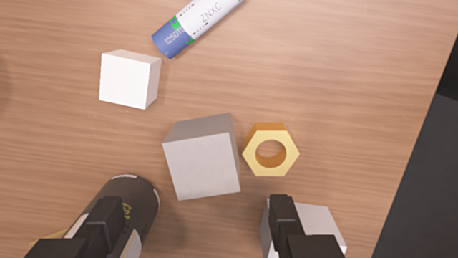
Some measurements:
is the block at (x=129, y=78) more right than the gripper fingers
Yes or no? No.
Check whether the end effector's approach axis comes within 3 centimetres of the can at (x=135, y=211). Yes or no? No.
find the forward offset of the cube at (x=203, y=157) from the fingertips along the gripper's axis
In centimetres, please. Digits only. 3.9
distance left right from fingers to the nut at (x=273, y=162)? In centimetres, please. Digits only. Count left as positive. -5.6
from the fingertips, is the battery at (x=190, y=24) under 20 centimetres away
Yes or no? Yes.
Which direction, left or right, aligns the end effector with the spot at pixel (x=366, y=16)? right
